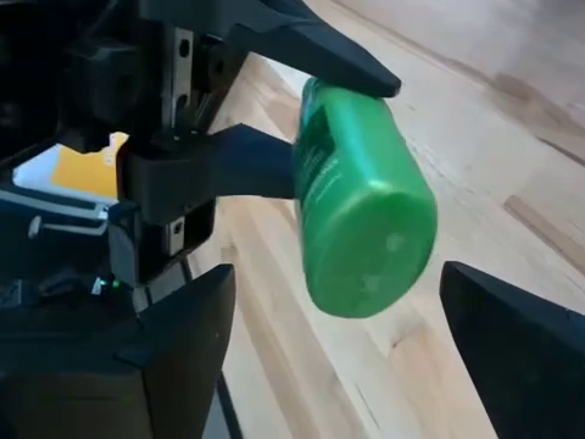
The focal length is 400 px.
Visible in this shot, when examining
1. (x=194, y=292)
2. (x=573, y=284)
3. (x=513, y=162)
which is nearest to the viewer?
(x=194, y=292)

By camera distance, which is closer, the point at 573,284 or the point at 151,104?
the point at 151,104

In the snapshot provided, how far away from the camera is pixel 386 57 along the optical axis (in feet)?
1.11

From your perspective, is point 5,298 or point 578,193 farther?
point 5,298

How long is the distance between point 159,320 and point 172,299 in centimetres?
1.1

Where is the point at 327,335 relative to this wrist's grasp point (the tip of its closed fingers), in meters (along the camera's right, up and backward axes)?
(0.014, -0.078, -0.220)

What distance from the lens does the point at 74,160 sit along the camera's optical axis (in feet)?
1.35

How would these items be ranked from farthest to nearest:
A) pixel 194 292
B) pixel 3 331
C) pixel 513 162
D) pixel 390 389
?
1. pixel 3 331
2. pixel 390 389
3. pixel 513 162
4. pixel 194 292

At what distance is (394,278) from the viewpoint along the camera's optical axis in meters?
0.08

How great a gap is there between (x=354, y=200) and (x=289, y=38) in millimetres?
64

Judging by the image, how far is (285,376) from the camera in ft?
1.17

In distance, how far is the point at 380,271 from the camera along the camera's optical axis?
83mm

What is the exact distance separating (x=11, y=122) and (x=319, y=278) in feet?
0.35

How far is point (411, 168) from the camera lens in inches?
3.25

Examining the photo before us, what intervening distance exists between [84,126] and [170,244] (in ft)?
0.21

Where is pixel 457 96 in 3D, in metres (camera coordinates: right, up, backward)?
(0.117, 0.087, -0.276)

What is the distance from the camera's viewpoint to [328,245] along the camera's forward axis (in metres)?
0.08

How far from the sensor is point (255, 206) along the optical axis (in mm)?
452

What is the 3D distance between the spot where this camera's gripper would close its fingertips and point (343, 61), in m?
0.06

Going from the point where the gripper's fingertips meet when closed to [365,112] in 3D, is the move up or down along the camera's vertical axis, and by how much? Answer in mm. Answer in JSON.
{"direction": "up", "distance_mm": 46}

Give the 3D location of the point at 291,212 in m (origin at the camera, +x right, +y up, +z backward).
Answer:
(0.000, 0.007, -0.398)

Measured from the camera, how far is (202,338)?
0.08 metres

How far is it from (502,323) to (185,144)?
0.409ft

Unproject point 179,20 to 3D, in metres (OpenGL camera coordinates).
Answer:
(-0.033, 0.058, -0.116)

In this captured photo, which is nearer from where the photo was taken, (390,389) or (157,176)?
(157,176)

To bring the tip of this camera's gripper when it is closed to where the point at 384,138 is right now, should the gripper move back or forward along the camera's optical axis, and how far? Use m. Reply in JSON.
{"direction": "back", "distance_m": 0.018}

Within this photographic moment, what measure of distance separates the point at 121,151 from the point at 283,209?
266 mm
